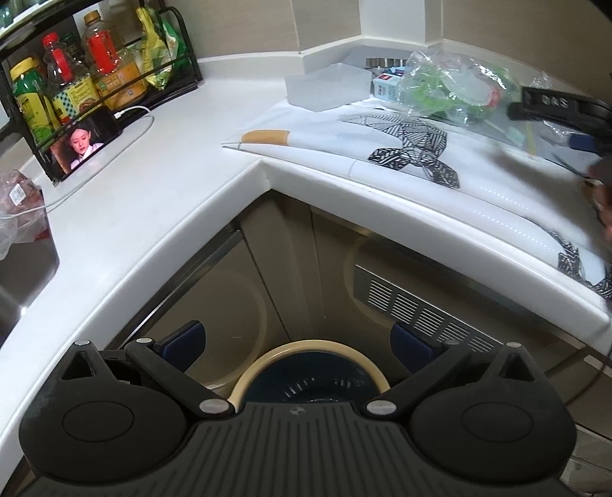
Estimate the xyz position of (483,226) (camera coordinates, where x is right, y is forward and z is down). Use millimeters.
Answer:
(141, 187, -22)

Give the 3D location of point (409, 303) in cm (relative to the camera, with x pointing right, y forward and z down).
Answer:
(13.4, 33.3, 6.0)

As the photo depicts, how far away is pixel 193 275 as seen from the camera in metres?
0.289

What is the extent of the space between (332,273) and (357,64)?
38.1 cm

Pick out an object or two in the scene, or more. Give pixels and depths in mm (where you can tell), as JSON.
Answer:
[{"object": "patterned mat", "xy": [413, 145], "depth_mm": 243}, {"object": "small carton", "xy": [384, 86], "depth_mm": 323}, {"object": "frosted plastic box", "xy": [325, 86], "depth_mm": 339}, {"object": "white L-shaped counter", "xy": [153, 199], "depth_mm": 278}, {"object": "sink", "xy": [23, 268]}, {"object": "cable", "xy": [134, 107]}]

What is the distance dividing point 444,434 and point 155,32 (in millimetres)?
708

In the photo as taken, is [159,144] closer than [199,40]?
Yes

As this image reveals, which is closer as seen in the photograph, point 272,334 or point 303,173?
point 303,173

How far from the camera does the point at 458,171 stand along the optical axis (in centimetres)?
20.9

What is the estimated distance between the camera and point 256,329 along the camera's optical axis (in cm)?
45.2

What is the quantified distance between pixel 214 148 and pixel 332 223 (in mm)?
170

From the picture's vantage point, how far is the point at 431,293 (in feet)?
0.948

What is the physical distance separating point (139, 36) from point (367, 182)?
29.43 inches

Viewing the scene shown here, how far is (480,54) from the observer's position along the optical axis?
1.449 feet

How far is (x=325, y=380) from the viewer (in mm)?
554

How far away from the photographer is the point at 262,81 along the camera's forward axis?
18.62 inches

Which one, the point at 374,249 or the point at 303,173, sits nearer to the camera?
the point at 303,173

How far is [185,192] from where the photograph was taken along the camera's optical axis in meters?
0.273
